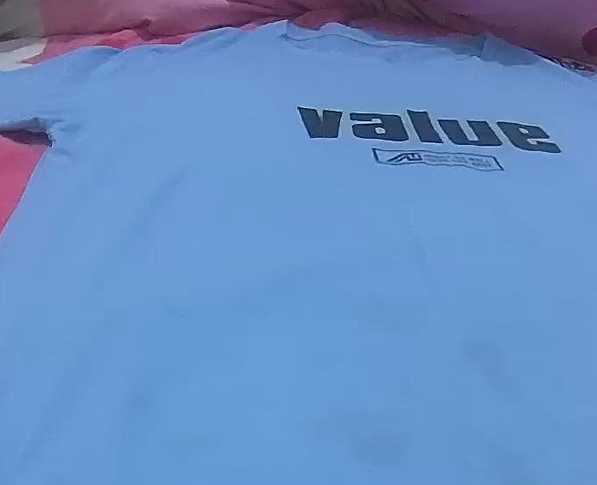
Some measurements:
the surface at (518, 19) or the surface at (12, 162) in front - the surface at (12, 162)
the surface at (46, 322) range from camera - 23.9 centimeters
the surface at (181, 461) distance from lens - 18.5 centimeters
